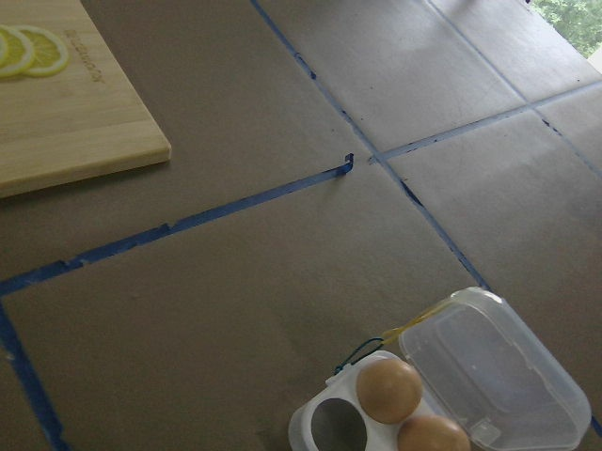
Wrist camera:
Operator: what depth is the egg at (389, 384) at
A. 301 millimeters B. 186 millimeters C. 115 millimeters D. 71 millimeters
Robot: A
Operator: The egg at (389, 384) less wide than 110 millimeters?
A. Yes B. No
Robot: A
